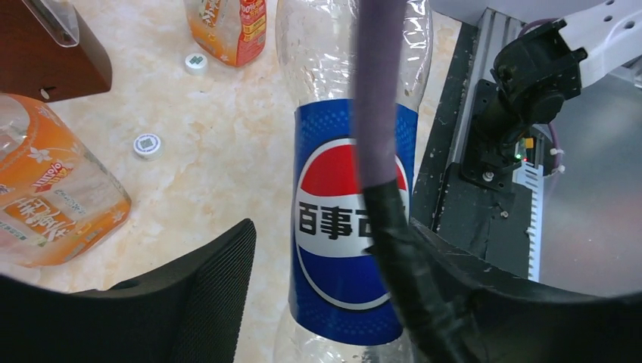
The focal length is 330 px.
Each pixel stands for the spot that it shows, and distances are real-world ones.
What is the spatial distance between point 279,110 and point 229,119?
0.219 ft

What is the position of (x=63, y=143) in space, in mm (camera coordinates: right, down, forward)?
(-181, -26, 223)

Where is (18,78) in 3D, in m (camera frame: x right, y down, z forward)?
(-0.334, -0.112, 0.352)

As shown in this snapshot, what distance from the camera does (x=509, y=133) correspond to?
1.378 ft

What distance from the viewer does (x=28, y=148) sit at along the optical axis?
20.5 centimetres

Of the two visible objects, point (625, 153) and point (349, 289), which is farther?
point (625, 153)

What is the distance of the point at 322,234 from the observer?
97 millimetres

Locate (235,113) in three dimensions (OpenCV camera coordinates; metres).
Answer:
(-0.117, -0.089, 0.422)

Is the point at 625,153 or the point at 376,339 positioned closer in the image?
the point at 376,339

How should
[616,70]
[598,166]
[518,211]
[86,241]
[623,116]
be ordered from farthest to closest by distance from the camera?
1. [616,70]
2. [623,116]
3. [598,166]
4. [518,211]
5. [86,241]

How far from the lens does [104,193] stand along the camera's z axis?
27.8cm

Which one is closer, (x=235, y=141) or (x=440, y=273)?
(x=440, y=273)

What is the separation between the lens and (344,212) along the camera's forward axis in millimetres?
94

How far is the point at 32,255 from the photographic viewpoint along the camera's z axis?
0.861 ft

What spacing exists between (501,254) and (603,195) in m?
0.207

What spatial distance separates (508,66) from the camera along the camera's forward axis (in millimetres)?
365

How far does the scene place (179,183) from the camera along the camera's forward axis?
1.195ft

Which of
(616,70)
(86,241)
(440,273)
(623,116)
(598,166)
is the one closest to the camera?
(440,273)

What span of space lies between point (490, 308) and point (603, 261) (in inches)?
18.23

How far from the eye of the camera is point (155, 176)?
364mm

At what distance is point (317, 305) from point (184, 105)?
0.386 m

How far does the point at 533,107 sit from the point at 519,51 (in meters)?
0.064

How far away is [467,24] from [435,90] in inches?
8.60
